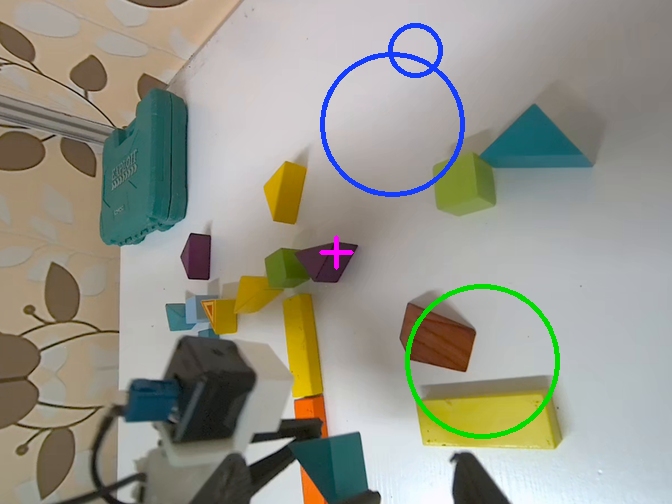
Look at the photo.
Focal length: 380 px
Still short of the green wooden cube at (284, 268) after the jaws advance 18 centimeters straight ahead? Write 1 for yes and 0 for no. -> 1
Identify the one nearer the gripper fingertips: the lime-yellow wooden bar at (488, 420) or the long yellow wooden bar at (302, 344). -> the lime-yellow wooden bar
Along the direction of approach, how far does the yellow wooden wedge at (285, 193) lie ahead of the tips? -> 31.2 centimeters
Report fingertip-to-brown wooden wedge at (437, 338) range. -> 17.8 centimeters
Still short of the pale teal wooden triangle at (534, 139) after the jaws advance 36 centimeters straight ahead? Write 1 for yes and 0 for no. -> 0
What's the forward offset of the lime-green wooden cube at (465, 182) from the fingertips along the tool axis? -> 17.5 centimeters
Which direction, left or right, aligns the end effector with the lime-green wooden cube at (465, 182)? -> right
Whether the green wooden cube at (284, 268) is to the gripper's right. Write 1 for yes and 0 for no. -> 0
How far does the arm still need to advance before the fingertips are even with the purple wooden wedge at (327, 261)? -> 23.3 centimeters
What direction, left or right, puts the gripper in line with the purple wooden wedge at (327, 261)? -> left
